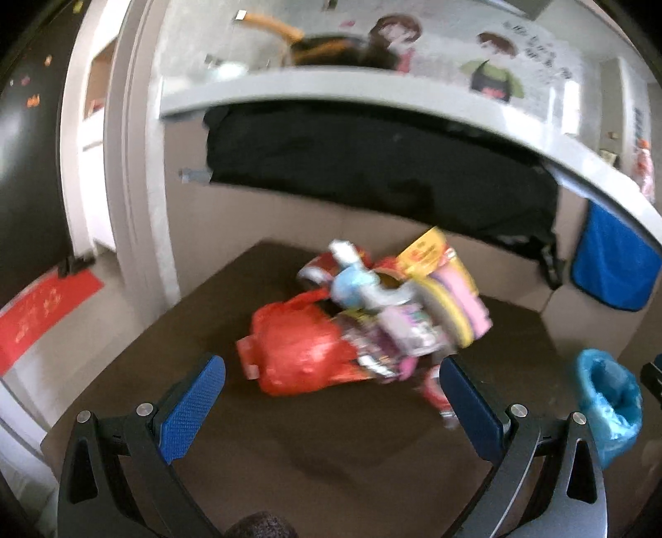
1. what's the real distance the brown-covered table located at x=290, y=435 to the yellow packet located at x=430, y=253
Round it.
approx 33 centimetres
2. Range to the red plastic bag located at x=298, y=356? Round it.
19 centimetres or so.
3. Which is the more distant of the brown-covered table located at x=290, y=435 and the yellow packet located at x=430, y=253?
The yellow packet lies farther out.
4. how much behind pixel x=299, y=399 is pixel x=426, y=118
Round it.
10 centimetres farther.
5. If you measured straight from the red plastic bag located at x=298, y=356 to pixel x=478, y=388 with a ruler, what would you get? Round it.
It's about 14 centimetres.
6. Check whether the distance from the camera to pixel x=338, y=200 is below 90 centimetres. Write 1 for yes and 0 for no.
1
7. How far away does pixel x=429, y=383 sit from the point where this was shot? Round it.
Approximately 23 centimetres.
